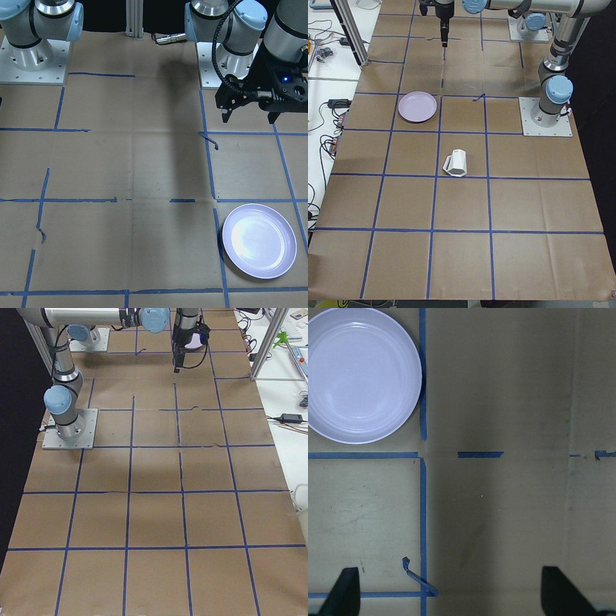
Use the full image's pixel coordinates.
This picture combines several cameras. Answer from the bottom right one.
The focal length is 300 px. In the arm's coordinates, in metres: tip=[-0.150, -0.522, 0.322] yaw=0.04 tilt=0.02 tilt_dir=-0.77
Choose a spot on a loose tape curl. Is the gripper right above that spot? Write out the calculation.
Loose tape curl: pixel (414, 575)
Where the gripper would land: (433, 474)
Error right in the image ~ -0.033 m
Error up in the image ~ -0.173 m
Image right, in the arm's axes = (cos(yaw), sin(yaw)) = (cos(0.04), sin(0.04)) = (0.999, 0.040)
Image up, in the arm's axes = (-sin(yaw), cos(yaw)) = (-0.040, 0.999)
Move = error right * image right + error up * image up = -0.033 * (0.999, 0.040) + (-0.173) * (-0.040, 0.999) = (-0.026, -0.174) m
Goal = tip + move = (-0.150, -0.522) + (-0.026, -0.174) = (-0.176, -0.696) m
Distance to move = sqrt((-0.026)**2 + (-0.174)**2) = 0.176 m
Lined up (within 0.02 m)? 0.176 >= 0.02, so no
